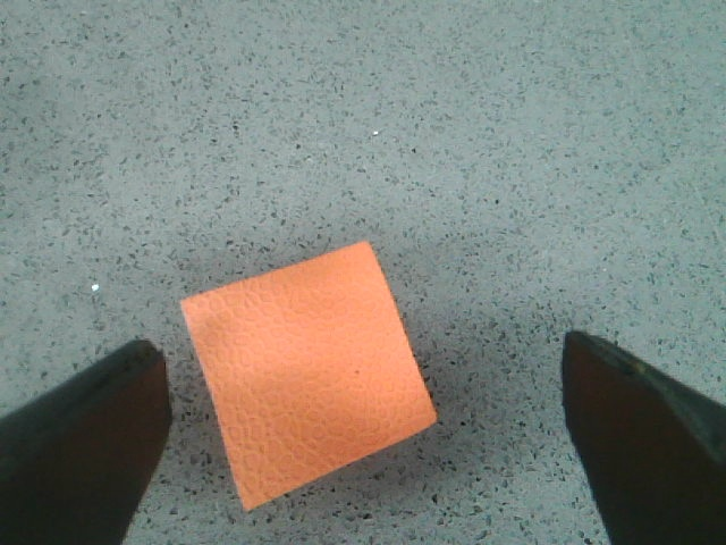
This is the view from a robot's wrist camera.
The width of the orange cube seen at (313, 375) is 5.7 centimeters.
